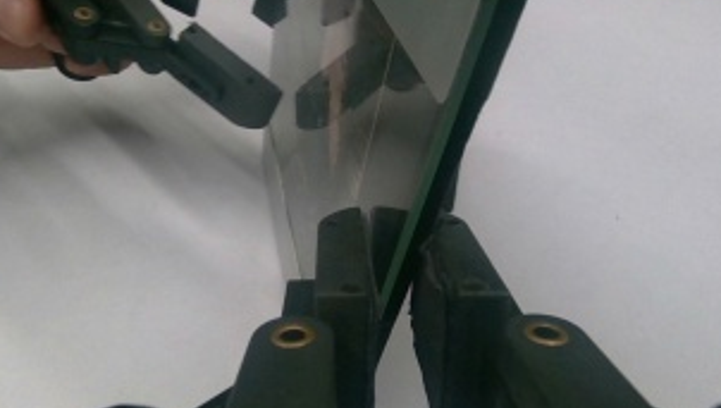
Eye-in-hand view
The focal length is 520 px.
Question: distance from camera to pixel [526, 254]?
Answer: 21.2 cm

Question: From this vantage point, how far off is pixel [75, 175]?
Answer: 25.9 cm

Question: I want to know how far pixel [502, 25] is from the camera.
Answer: 6.2 cm

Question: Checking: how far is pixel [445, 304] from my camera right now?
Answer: 7.7 cm

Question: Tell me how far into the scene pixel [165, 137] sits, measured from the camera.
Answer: 27.8 cm

